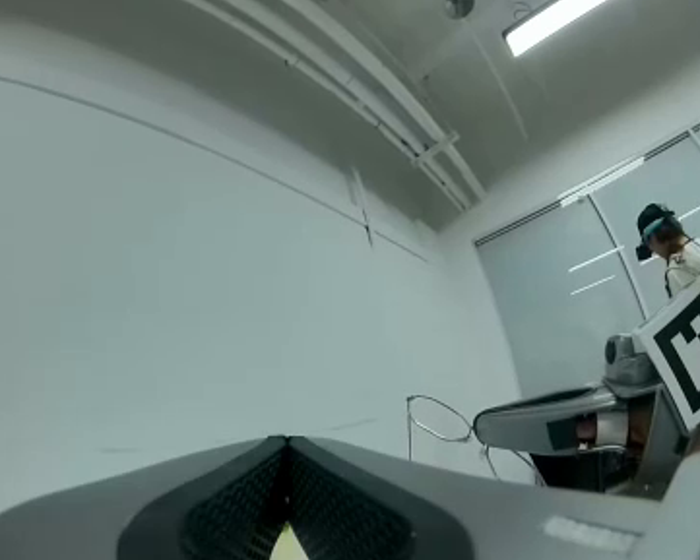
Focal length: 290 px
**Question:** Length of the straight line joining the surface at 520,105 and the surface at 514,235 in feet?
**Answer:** 3.9

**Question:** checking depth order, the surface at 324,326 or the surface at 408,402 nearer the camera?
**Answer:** surface at 324,326

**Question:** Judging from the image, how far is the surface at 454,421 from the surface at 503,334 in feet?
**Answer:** 3.1

